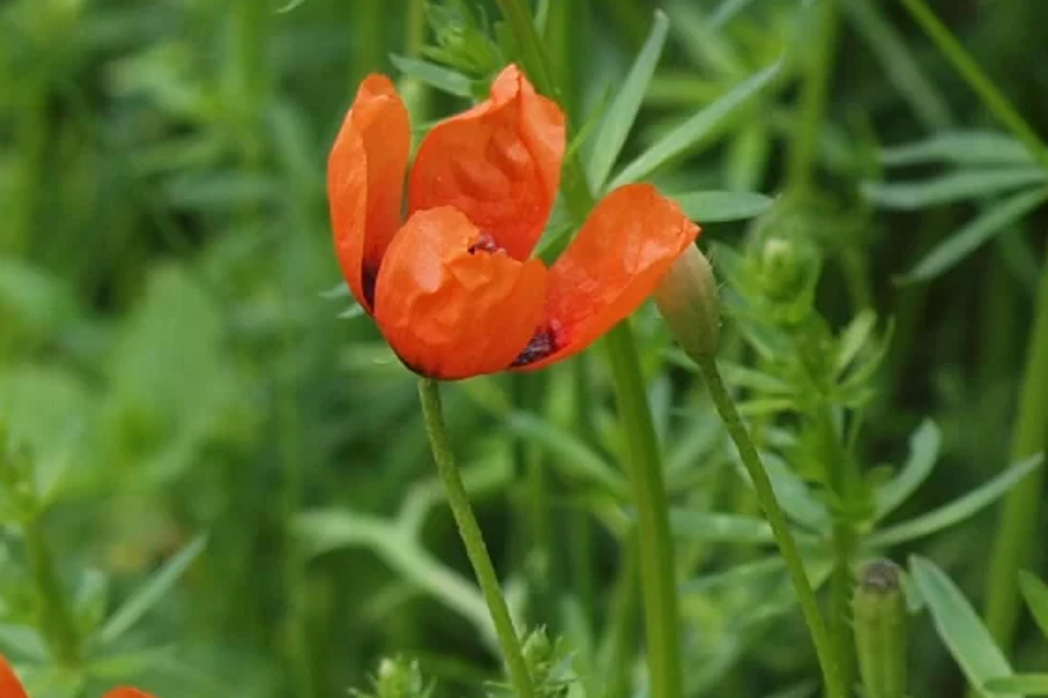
Prompt: Would you mind estimating how wide the red poppy flower located at (486, 235) is (centimetres)? Round it.
Response: Roughly 4 cm

Prompt: What's the camera depth reading for the red poppy flower located at (486, 235) (centimetres)? Round it.
Response: Roughly 59 cm

